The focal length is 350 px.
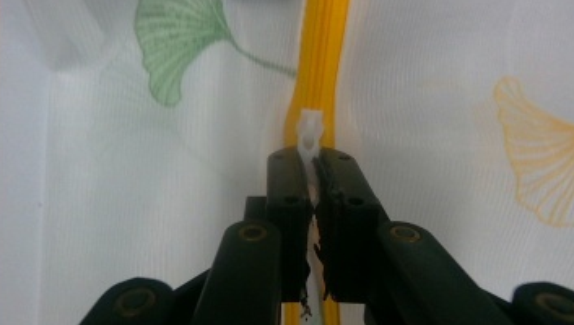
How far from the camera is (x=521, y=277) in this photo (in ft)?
0.498

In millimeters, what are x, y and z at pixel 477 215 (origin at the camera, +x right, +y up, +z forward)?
(79, -22, 150)

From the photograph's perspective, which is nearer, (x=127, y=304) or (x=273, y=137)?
(x=127, y=304)

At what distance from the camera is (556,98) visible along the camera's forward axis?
15.5 cm

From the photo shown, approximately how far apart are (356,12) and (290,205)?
9.9cm

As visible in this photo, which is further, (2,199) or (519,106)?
(519,106)

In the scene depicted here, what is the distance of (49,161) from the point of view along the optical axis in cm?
12.7

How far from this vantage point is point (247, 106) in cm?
13.2

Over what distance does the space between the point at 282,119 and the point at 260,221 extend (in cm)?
6.1

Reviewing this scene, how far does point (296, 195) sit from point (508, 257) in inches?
4.74

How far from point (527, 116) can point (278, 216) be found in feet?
0.437

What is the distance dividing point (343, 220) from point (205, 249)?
7.6 cm

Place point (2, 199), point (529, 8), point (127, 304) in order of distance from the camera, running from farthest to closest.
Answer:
point (529, 8)
point (2, 199)
point (127, 304)

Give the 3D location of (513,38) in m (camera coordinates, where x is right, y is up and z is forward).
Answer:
(0.095, 0.052, 0.151)

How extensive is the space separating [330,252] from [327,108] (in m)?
0.062

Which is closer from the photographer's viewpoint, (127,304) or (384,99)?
(127,304)

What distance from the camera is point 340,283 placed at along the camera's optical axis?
8.0 centimetres

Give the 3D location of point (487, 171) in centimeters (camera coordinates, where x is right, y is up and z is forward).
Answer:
(8.3, -0.4, 15.1)

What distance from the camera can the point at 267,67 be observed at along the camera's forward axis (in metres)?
0.139

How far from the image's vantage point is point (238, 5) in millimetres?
135

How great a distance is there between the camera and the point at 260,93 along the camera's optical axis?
0.133 m

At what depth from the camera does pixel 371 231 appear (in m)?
0.076

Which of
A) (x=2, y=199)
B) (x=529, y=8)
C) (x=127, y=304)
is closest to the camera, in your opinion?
(x=127, y=304)
